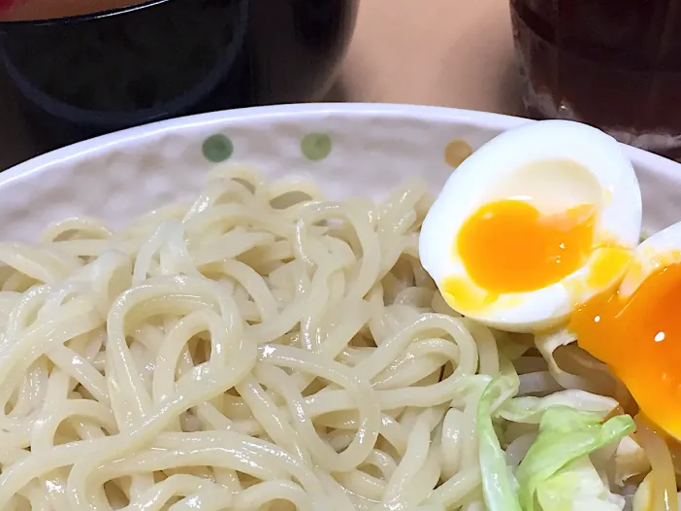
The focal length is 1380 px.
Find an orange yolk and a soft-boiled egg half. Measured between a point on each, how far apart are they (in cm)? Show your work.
Orange yolk: at (524, 245), depth ≈ 31.0 cm
Soft-boiled egg half: at (534, 225), depth ≈ 31.2 cm
Difference across the image ≈ 0.5 cm
Depth difference = 31.2 - 31.0 = 0.2 cm
Distance = √(difference across the image² + depth difference²) = √(0.5² + 0.2²) = 0.5 cm
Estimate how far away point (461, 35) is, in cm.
42.6
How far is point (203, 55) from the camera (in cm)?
33.2
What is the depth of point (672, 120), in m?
0.37
